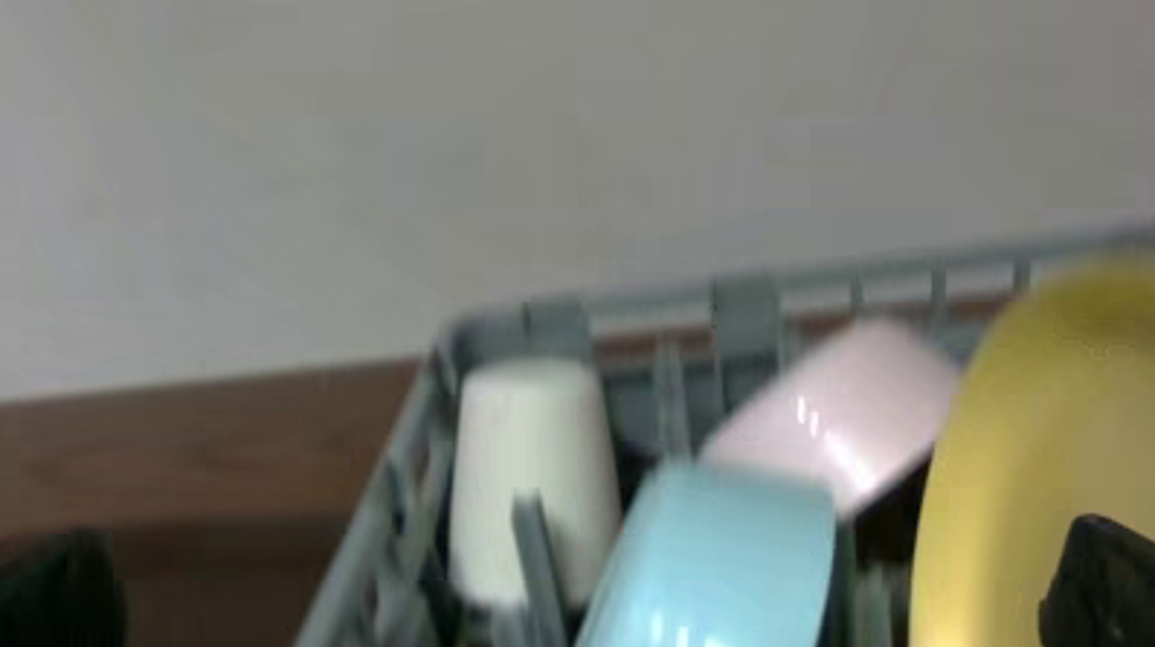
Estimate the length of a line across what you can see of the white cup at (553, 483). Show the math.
Physical size ≈ 6.4 cm
Edges: (454, 483), (616, 483)
Size in the image = 616 - 454 = 162 px
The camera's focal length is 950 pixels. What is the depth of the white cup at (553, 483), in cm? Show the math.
Distance from the camera = focal length * physical size / size in the image = 950 * 6.4 / 162 = 37.5 cm
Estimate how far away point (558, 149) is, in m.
0.612
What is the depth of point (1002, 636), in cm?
26.7
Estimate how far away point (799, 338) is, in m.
0.468
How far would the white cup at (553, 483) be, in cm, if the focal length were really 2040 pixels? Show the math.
Distance from the camera = focal length * physical size / size in the image = 2040 * 6.4 / 162 = 80.6 cm
